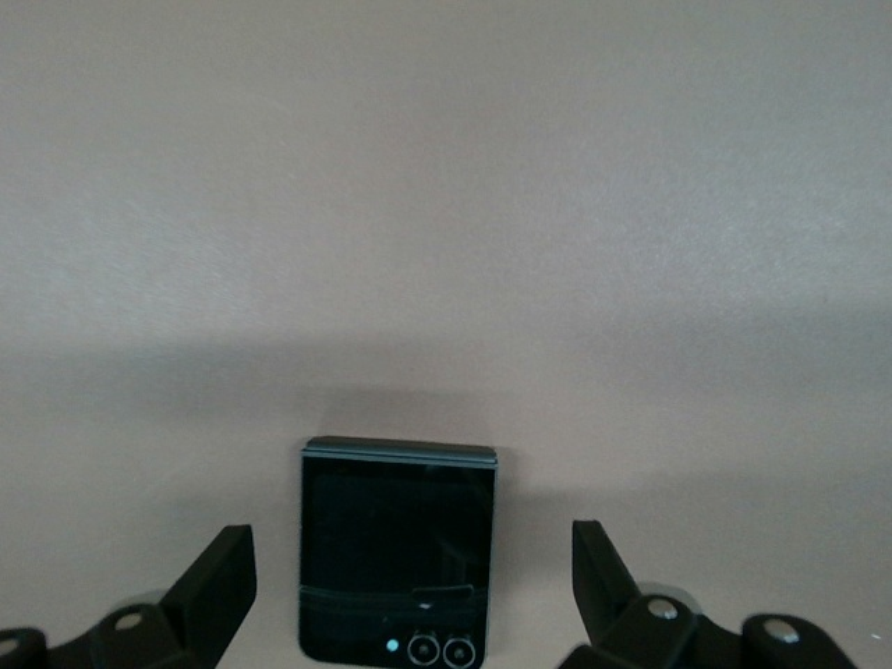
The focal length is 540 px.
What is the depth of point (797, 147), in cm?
19.6
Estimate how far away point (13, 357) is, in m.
0.22
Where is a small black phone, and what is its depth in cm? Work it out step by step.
Location: (395, 512)
Endpoints: (300, 548), (489, 559)
Apparent size = √((489 − 300)² + (559 − 548)²) = 189 px
Actual size ≈ 6.8 cm
Distance from the camera = focal length × actual size / apparent size = 540 × 6.8 / 189 = 19.4 cm
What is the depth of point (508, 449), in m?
0.21
